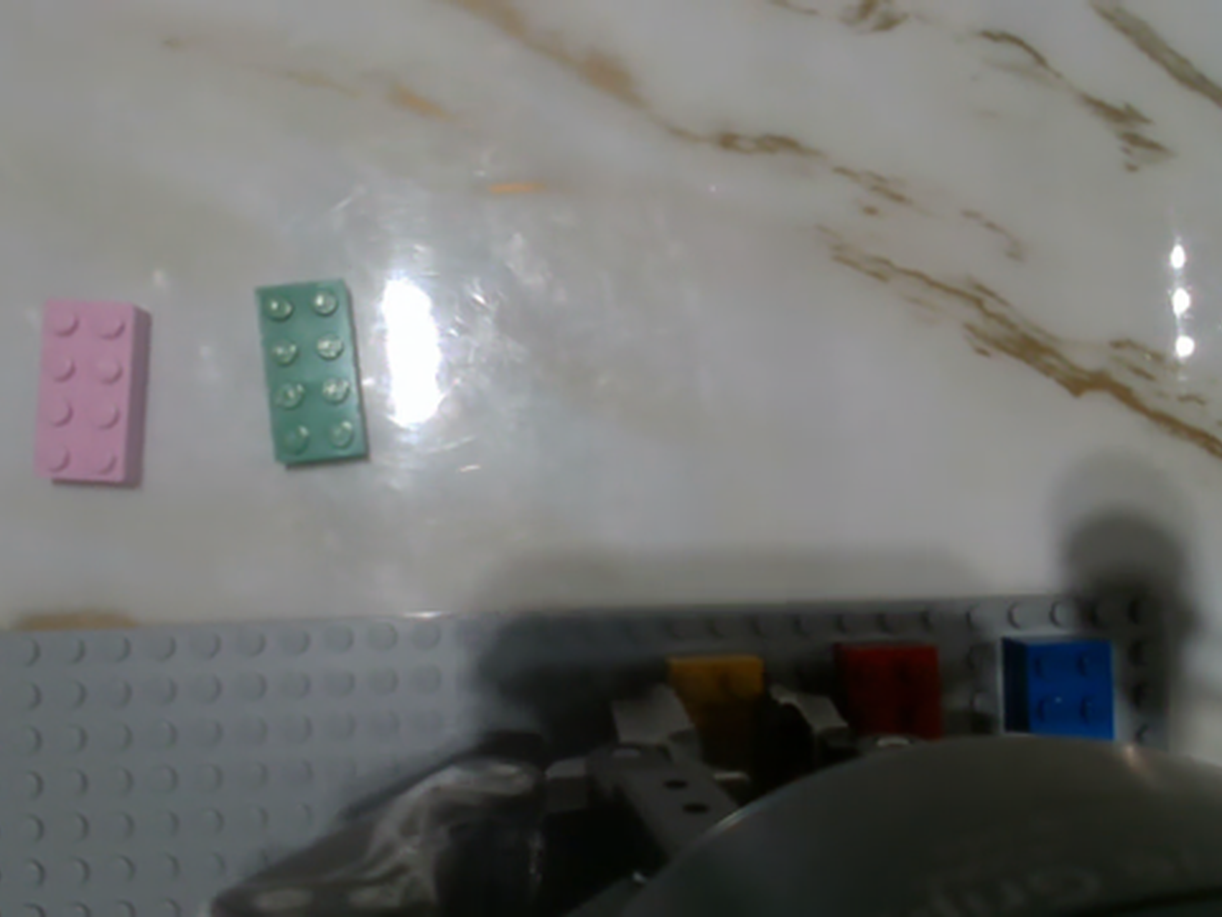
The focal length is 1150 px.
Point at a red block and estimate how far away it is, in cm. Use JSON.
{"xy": [889, 671], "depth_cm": 20.9}
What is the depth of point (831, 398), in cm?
22.0
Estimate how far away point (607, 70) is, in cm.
22.0
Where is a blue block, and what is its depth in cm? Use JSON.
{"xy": [1057, 671], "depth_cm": 20.6}
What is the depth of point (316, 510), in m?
0.215
